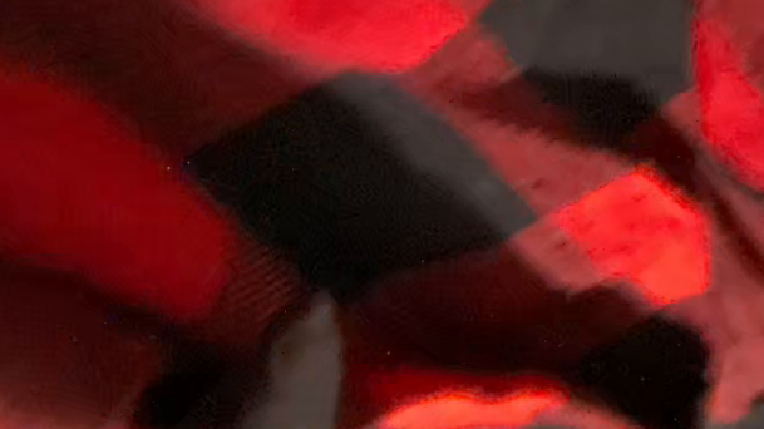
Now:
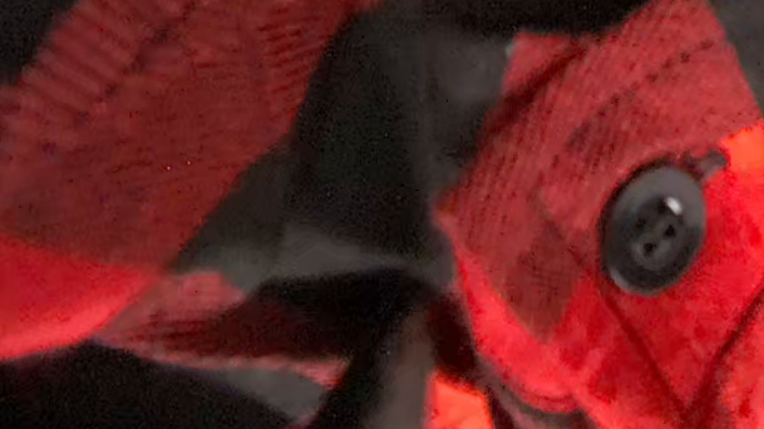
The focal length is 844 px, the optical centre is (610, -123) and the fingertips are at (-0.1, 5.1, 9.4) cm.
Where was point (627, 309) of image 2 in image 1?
out of view
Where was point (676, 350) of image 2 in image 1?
out of view
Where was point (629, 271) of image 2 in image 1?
out of view
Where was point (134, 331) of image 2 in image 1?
[436, 83]
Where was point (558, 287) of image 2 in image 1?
out of view
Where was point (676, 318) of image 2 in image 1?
out of view
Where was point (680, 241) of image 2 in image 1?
out of view
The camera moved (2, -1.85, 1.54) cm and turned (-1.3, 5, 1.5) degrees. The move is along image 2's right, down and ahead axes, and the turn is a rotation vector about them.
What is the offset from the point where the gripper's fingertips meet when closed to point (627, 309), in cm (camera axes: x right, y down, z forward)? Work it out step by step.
Match in image 1: out of view, so can't triangulate
Depth by eye ≈ 8.2 cm
Right of the camera ≈ 0.2 cm
Down from the camera ≈ 3.9 cm
Offset = (right, down, depth) − fingertips = (0.2, 3.9, 8.2) − (-0.1, 5.1, 9.4) = (0.3, -1.2, -1.2) cm
Would the fingertips close on that exact spot? maybe
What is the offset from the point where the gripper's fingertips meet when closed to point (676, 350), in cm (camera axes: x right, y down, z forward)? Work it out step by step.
Match in image 1: out of view, so can't triangulate
Depth by eye ≈ 8.5 cm
Right of the camera ≈ 0.7 cm
Down from the camera ≈ 4.4 cm
Offset = (right, down, depth) − fingertips = (0.7, 4.4, 8.5) − (-0.1, 5.1, 9.4) = (0.8, -0.7, -0.9) cm
Would the fingertips close on that exact spot? yes
